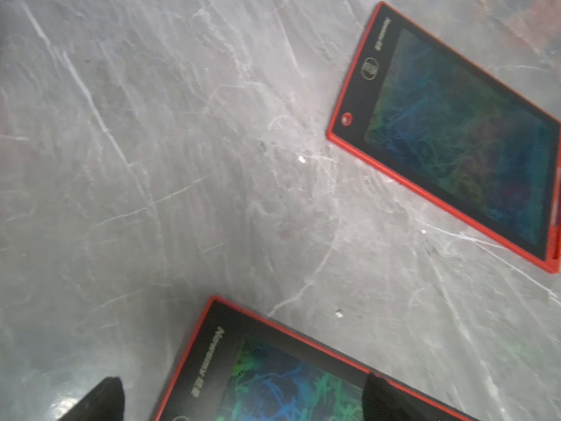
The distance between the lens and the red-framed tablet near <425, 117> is 224 millimetres.
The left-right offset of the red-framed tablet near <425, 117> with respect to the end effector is 146 millimetres right.
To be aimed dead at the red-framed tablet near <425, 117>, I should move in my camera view up.
